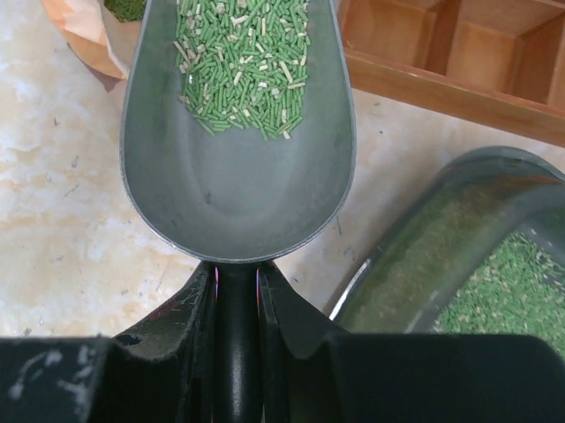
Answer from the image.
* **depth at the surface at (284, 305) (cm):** 9.6
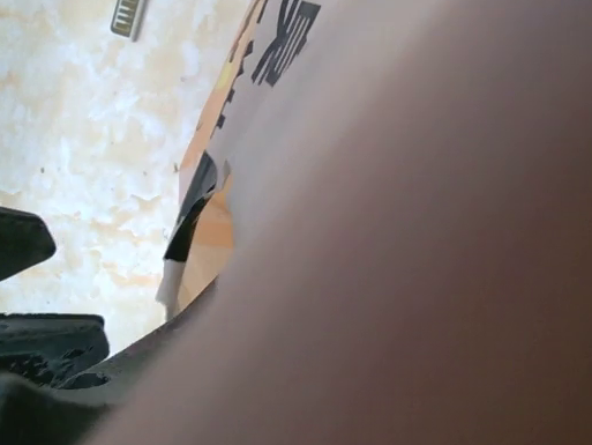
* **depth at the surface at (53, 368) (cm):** 10.0
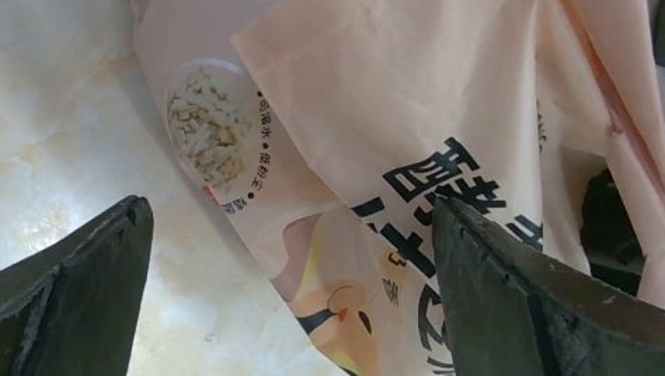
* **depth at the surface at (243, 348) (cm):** 27.5
